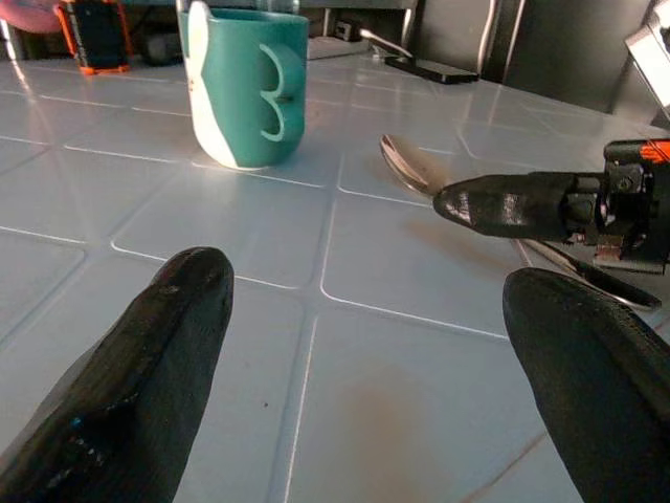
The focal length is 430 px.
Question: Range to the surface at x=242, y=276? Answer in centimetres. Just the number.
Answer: 19.4

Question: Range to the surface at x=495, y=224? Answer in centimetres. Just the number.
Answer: 20.1

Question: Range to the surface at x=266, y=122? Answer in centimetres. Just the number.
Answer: 25.5

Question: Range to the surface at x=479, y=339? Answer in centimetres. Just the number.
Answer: 17.5

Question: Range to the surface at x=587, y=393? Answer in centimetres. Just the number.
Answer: 7.0

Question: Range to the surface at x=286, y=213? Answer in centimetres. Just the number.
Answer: 24.4

